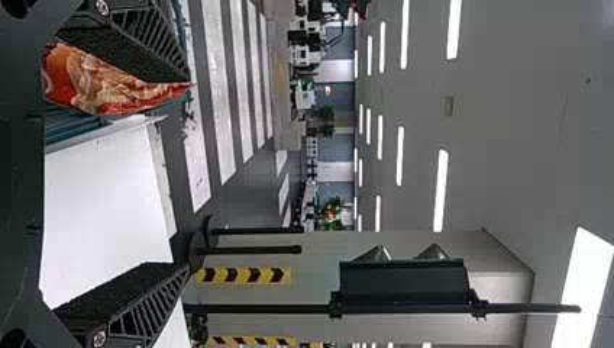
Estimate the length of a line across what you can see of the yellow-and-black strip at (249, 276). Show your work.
Real span: about 77.8 cm
Opposite edges: (196, 276), (290, 276)
Apparent span = 290 - 196 = 94 px
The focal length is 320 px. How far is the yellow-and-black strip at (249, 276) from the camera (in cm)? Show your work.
Distance from the camera = focal length * real span / apparent span = 320 * 77.8 / 94 = 264.9 cm
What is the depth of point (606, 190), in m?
1.78
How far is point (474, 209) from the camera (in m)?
3.37
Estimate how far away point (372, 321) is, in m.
2.62
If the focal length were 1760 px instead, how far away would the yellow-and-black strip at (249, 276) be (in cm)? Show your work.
Distance from the camera = focal length * real span / apparent span = 1760 * 77.8 / 94 = 1456.7 cm
